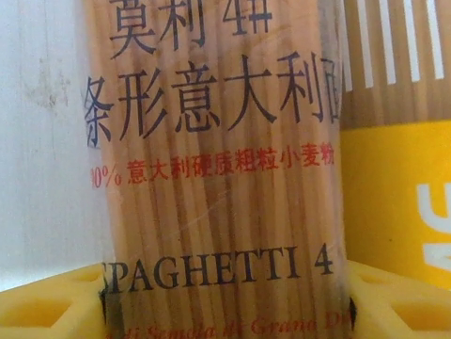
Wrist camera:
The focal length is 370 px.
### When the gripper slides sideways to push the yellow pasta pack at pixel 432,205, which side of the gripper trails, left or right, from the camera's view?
left

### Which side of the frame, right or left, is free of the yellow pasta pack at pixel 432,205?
left

